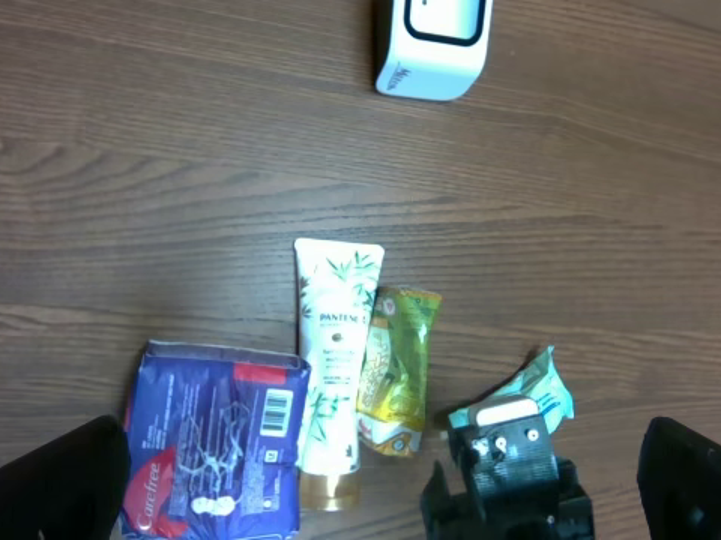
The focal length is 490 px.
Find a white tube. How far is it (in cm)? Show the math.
Location: (338, 264)
Edge pixels: (339, 242), (339, 509)
Span in pixels = 509 − 242 = 267 px
Actual span ≈ 21.4 cm
Depth = focal length × actual span / span in pixels = 490 × 21.4 / 267 = 39.3 cm
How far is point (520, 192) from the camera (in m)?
0.497
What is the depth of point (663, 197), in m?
0.556
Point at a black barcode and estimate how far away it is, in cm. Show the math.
Location: (278, 399)
Edge pixels: (272, 436), (280, 390)
Span in pixels = √((280 − 272)² + (436 − 390)²) = 47 px
Actual span ≈ 3.3 cm
Depth = focal length × actual span / span in pixels = 490 × 3.3 / 47 = 34.4 cm
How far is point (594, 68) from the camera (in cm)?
53.9
